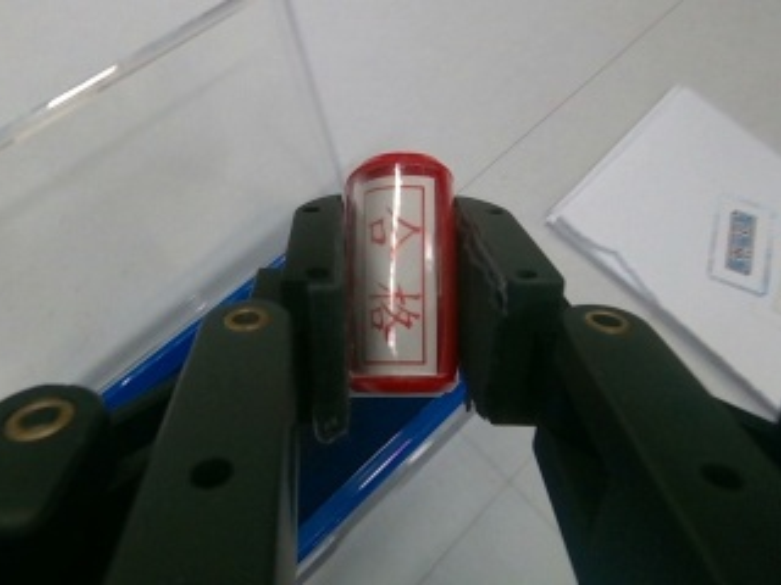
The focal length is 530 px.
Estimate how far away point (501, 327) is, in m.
0.084
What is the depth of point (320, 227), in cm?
10.2
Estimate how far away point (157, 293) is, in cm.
20.2
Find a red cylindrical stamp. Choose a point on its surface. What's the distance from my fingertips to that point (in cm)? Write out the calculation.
Where the fingertips would meet: at (384, 269), depth ≈ 10.8 cm
Red cylindrical stamp: at (399, 186), depth ≈ 10.3 cm
Forward = object depth - fingertip depth = 10.3 - 10.8 = -0.5 cm
Right of the fingertips ≈ 0.3 cm
Down from the fingertips ≈ -1.6 cm
Total distance = √(forward² + right² + down²) = √((-0.5)² + 0.3² + (-1.6)²) = 1.7 cm
